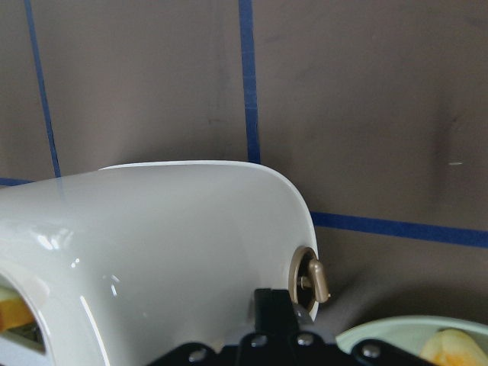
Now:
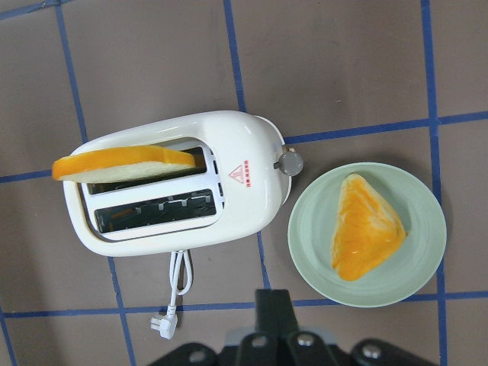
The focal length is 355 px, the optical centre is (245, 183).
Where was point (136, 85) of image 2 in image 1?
[106, 80]
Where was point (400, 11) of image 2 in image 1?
out of view
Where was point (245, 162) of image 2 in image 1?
out of view
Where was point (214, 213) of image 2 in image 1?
out of view
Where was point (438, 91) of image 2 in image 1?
out of view
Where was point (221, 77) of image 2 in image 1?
[222, 81]
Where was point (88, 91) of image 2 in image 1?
[55, 83]
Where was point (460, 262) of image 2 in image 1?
out of view
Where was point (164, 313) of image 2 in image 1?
out of view
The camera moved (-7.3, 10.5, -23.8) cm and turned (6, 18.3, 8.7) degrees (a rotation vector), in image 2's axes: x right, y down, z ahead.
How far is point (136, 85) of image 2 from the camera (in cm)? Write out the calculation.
In image 1: (106, 80)
Lens distortion: small
Without the rotation = (106, 80) rotated by (-6, -18.3, -8.7) degrees = (-59, 138)
Parallax in x = -59 - 136 = -195 px
Pixels from centre = -59 - 245 = -304 px
Depth = (focal length * move right - pixels from centre * move ahead) / parallax = (355 * (-7.3) - (-304) * (-23.8)) / (-195) = (-2591.5 - 7235.2) / (-195) = -9826.7 / (-195) = 50.4 cm
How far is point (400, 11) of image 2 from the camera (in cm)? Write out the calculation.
In image 1: out of view, so can't triangulate
Depth ~ 42.7 cm
